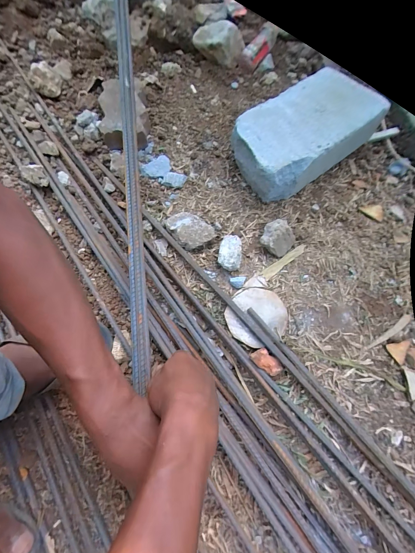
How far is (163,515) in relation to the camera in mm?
166

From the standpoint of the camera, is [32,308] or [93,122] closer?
[32,308]

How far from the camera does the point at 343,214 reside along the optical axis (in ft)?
1.969

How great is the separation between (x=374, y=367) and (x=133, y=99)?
2.276 ft

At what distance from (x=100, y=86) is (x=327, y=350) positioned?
0.843 meters

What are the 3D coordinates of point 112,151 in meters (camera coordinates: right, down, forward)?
(-0.235, -0.308, 0.642)

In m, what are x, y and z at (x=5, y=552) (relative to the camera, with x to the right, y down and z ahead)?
(-0.234, 0.320, 0.301)

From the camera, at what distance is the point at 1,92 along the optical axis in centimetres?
70.4

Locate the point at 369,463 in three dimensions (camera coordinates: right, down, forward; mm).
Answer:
(247, 285, 396)

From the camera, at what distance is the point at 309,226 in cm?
58.1

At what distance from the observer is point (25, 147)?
638mm

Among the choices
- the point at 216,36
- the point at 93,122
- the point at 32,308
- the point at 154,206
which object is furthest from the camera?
the point at 216,36

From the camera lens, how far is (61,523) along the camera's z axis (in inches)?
13.33

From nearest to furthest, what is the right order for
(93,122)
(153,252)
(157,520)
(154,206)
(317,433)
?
(157,520) < (317,433) < (153,252) < (154,206) < (93,122)

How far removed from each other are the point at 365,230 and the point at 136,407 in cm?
58.5

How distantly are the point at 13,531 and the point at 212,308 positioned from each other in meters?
0.393

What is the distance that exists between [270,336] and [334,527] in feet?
0.850

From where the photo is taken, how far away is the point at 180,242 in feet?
1.785

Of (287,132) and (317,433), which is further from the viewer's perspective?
(287,132)

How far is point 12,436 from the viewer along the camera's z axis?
384mm

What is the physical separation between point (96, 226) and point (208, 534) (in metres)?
0.563

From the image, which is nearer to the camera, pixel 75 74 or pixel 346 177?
pixel 346 177

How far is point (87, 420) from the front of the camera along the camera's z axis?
0.785ft
